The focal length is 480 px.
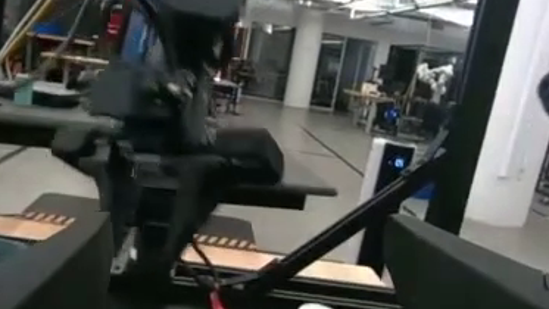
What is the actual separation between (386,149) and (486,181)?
249.9 cm

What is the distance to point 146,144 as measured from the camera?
0.361 metres

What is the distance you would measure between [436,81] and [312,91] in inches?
51.37

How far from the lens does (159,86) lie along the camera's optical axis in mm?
310

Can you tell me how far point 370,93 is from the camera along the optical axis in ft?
17.581

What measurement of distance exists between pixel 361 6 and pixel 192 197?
5.231 meters

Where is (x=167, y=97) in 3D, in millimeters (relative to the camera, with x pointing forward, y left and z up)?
(320, 74, 39)

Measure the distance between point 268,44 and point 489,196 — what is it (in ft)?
8.489

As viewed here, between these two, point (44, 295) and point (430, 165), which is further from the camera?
point (430, 165)

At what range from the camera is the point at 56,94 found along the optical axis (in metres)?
0.936

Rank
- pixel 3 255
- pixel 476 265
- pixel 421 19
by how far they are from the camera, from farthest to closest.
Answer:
pixel 421 19, pixel 3 255, pixel 476 265

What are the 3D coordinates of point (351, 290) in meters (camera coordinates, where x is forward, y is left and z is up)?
(0.682, -0.103, -0.189)

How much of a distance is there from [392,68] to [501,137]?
174.5cm

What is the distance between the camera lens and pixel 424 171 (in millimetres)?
608

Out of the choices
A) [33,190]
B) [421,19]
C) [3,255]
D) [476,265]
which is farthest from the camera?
[421,19]

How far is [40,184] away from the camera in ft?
9.984

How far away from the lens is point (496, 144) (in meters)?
3.916

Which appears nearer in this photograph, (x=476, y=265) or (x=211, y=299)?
(x=476, y=265)

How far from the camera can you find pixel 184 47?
35.6 cm

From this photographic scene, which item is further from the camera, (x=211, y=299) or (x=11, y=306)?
(x=211, y=299)

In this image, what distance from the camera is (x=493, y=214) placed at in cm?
403.8

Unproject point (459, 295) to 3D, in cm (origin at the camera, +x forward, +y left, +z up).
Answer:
(8.5, -3.1, -2.4)
